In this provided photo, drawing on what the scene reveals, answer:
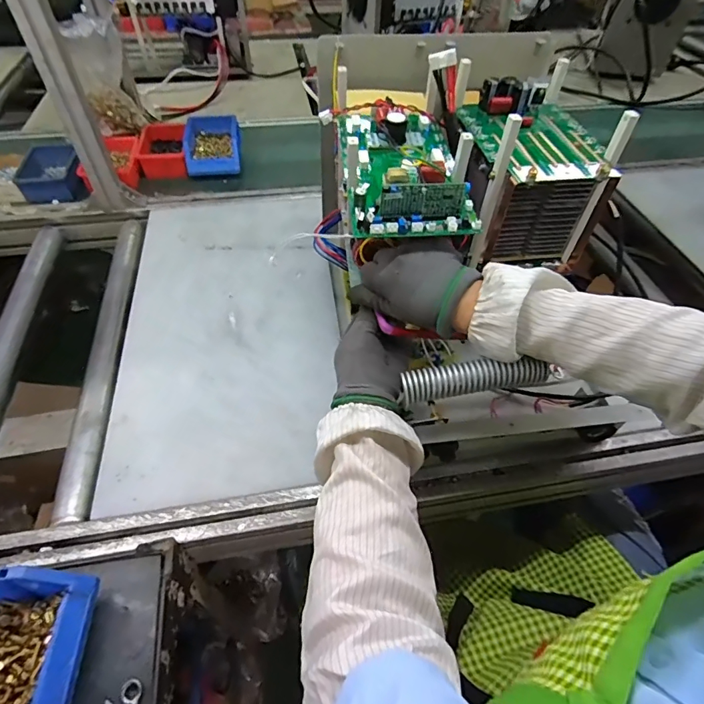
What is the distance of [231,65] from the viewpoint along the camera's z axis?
1.24 m

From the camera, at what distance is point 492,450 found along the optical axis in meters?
0.53

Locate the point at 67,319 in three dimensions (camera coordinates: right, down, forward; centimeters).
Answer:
(-102.7, -11.7, 159.8)

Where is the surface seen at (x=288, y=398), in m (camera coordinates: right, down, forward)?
(-0.083, 0.061, 0.579)

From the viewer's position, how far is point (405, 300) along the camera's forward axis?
0.44 metres

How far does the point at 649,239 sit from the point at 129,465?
0.97 metres

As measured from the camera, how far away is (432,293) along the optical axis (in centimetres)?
43.6

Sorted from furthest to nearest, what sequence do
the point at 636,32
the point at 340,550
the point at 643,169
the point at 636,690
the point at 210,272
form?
the point at 636,32 > the point at 643,169 > the point at 210,272 > the point at 340,550 > the point at 636,690

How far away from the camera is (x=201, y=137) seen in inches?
37.65

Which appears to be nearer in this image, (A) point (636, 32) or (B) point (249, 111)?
(B) point (249, 111)

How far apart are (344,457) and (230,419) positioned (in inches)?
8.84

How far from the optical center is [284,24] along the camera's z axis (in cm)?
153.5

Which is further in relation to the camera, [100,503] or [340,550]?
[100,503]

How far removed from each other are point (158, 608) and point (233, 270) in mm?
497

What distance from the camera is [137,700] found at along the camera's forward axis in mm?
371

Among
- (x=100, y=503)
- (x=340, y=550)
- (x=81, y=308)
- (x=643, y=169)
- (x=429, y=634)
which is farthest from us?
(x=81, y=308)

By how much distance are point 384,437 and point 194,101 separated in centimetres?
121.2

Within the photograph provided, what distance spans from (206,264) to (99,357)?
0.22 metres

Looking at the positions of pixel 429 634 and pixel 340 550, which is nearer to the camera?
pixel 429 634

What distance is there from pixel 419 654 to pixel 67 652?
0.980 feet

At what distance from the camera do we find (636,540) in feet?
2.00

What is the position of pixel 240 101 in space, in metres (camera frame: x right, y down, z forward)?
(-0.288, -0.648, 1.148)

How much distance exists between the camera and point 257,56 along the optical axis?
137.8cm
